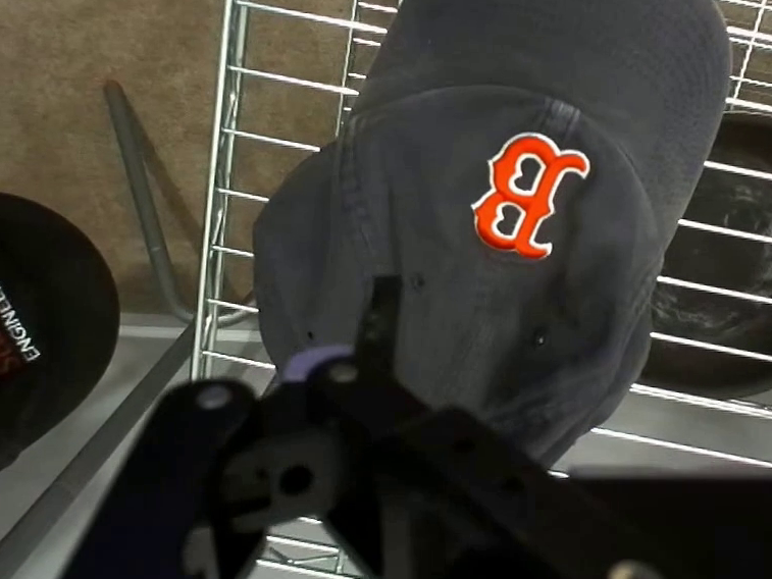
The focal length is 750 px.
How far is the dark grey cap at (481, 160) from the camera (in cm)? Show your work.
Real size ≈ 15.0 cm
Edge pixels: (352, 113), (673, 230)
Apparent size = √((673 - 352)² + (230 - 113)²) = 342 px
Depth = focal length × real size / apparent size = 750 × 15.0 / 342 = 32.9 cm
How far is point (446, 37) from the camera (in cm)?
31.0
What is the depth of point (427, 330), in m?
0.310
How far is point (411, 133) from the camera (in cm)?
30.6
